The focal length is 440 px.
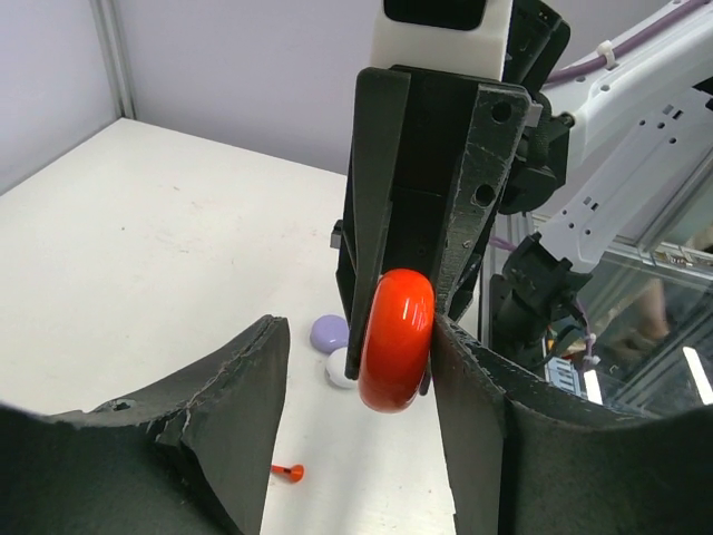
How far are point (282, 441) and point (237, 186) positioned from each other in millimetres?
446

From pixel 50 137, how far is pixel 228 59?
1.049ft

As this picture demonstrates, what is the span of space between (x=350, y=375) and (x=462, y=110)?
0.119 meters

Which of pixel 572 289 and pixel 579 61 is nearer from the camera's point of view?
pixel 579 61

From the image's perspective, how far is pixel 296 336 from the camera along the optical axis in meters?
0.530

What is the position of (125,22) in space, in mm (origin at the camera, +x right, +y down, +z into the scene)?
(-403, -433, 752)

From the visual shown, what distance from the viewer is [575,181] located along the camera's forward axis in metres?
0.761

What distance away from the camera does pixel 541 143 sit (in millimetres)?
295

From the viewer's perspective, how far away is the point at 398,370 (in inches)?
5.12

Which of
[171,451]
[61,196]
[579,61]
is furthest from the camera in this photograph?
[61,196]

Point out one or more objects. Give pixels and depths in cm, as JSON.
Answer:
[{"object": "case", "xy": [398, 342], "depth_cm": 12.9}]

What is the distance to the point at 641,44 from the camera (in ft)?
1.040

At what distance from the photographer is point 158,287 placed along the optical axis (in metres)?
0.550

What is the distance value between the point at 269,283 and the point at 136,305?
162 millimetres

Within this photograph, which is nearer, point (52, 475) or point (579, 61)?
point (52, 475)

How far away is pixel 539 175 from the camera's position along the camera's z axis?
0.969 feet

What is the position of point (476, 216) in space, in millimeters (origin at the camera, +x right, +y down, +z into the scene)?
(47, -22, 174)

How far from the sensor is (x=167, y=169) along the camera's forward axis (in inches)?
28.74
